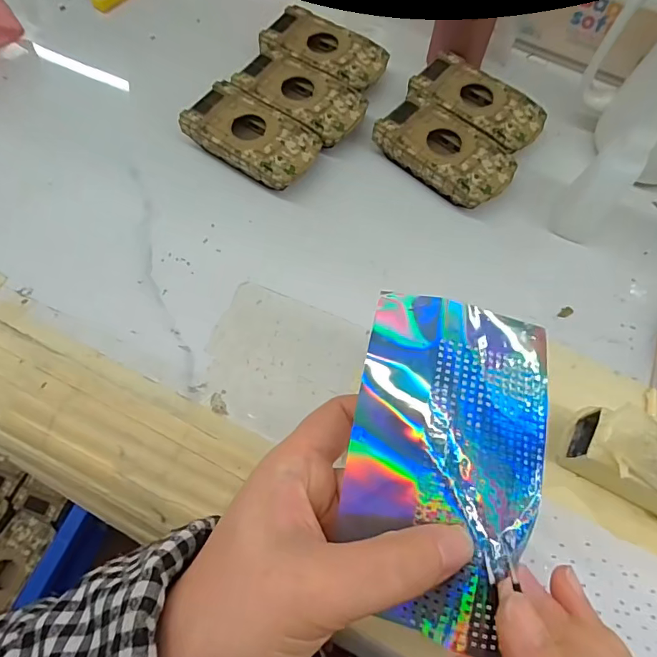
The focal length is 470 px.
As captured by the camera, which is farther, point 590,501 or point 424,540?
point 590,501

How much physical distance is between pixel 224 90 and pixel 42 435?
0.851 feet

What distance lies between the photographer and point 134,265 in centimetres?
31.2

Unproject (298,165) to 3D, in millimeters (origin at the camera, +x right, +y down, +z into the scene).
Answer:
(-21, -112, 319)

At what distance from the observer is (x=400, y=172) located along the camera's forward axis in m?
0.340

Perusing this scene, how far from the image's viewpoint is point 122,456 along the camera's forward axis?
0.256 meters

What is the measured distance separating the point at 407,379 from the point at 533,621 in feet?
0.277

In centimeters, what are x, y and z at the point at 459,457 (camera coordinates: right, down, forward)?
(4.8, 4.8, 17.3)

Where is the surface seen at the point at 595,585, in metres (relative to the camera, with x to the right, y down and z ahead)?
(0.138, 0.132, 0.243)

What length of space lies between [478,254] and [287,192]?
0.140 m

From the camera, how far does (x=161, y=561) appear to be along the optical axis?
163 mm

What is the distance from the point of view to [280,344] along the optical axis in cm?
29.1

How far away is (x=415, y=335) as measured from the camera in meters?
0.189

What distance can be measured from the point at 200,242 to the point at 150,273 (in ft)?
0.127

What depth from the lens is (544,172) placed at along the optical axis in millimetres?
346

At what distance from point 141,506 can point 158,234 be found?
175mm

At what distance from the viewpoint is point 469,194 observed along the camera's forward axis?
0.311 m

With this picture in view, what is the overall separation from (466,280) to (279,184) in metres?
0.142

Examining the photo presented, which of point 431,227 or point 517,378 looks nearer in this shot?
point 517,378

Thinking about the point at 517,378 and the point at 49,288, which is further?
the point at 49,288

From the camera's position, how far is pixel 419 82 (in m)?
0.345

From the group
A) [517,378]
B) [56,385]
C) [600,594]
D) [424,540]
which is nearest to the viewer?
[424,540]

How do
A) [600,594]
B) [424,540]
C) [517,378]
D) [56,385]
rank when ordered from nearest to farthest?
[424,540] < [517,378] < [600,594] < [56,385]
